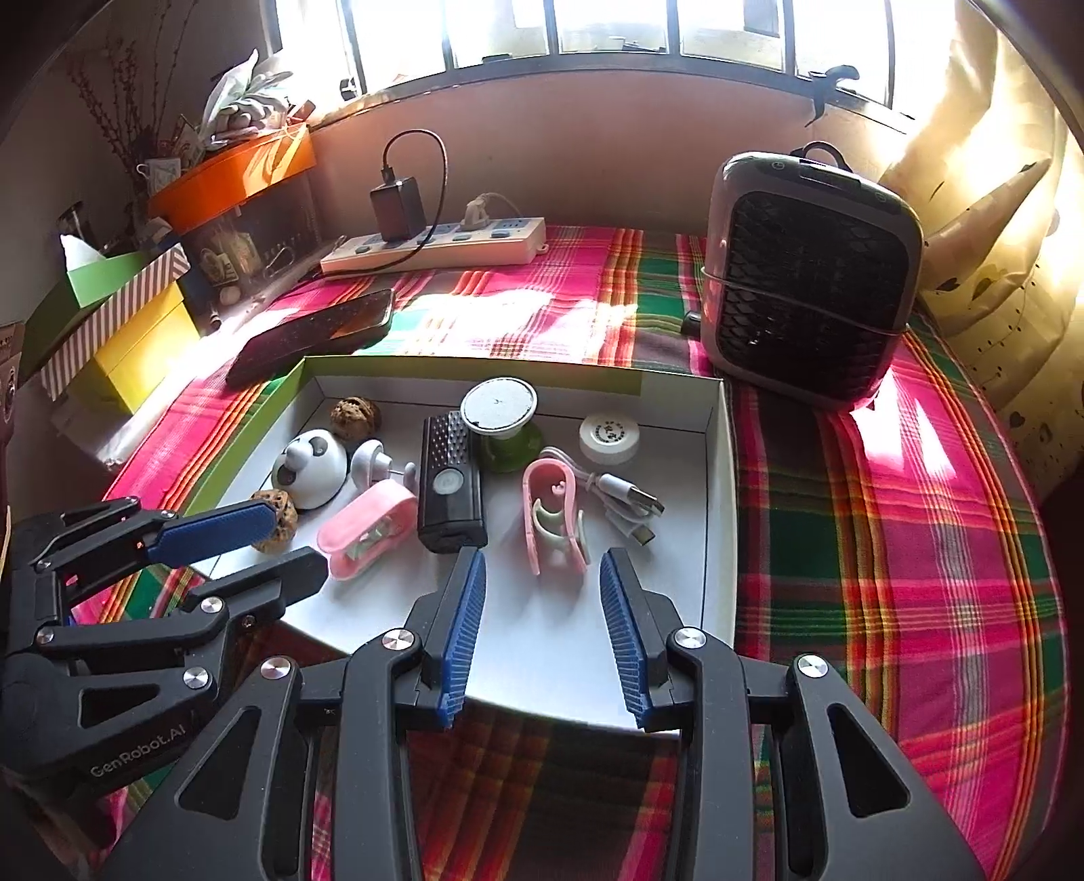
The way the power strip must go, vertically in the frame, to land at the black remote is down.
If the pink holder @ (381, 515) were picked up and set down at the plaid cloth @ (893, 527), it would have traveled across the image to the right.
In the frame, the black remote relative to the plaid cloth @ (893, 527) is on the left.
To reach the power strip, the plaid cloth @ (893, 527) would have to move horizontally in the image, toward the left.
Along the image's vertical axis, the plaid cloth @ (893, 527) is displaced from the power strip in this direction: down.
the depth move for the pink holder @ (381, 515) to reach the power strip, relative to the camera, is farther
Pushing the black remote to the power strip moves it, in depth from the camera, farther
